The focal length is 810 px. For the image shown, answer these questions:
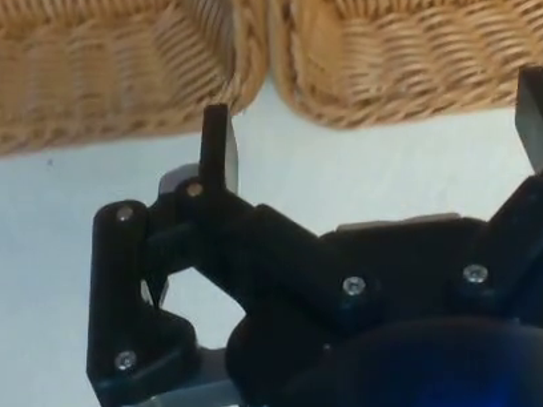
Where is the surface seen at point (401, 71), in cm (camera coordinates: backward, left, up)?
(-37.9, -6.1, 6.2)

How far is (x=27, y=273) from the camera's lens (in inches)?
19.72

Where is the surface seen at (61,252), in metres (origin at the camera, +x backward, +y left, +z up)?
(-0.492, 0.127, -0.030)

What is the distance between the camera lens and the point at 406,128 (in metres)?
0.455

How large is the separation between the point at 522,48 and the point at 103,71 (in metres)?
0.197

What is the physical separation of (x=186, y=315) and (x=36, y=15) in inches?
8.93

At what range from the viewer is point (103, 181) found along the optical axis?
462mm

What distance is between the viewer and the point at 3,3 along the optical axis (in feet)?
1.247

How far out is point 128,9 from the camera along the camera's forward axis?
0.387 m

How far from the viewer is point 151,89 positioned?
375mm

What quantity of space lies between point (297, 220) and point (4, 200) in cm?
17.1

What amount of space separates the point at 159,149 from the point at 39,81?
0.088 metres

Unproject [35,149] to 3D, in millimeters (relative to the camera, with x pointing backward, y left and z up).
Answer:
(-367, 107, 24)

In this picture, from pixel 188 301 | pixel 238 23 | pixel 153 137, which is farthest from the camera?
pixel 188 301

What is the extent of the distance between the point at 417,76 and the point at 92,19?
156 millimetres

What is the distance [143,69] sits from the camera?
0.382 meters

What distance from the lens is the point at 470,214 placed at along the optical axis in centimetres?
50.0

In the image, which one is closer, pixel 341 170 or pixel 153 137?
pixel 153 137

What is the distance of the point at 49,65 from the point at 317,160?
0.158m

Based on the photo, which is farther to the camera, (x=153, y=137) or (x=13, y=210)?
(x=13, y=210)

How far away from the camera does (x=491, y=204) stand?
0.496 m

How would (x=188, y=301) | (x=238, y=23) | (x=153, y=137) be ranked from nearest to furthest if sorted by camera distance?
(x=238, y=23)
(x=153, y=137)
(x=188, y=301)

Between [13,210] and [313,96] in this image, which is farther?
[13,210]
